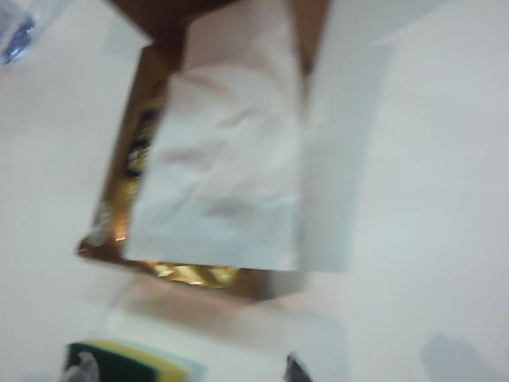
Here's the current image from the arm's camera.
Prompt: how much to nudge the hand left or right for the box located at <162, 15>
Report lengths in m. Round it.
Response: 0.03 m to the left

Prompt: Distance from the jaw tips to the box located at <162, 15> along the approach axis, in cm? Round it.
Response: roughly 19 cm

